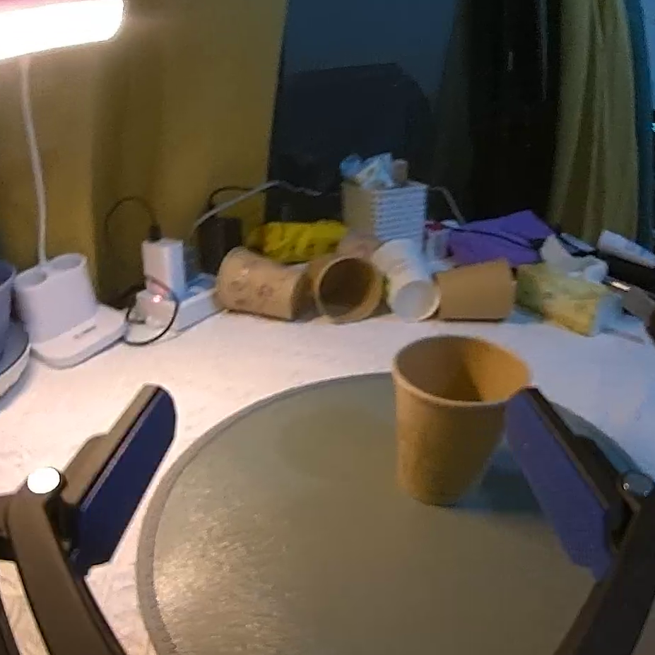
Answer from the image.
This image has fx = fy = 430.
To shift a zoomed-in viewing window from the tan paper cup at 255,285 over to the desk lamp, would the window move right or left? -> Left.
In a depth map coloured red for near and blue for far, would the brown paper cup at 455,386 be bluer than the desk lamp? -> No.
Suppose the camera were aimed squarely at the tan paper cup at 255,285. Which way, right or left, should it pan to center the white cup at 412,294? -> Right.
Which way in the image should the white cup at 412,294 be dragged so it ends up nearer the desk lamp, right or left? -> Left.
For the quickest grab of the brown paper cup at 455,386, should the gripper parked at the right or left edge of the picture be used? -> Right.
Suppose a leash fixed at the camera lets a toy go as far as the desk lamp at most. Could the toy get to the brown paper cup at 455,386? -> Yes.
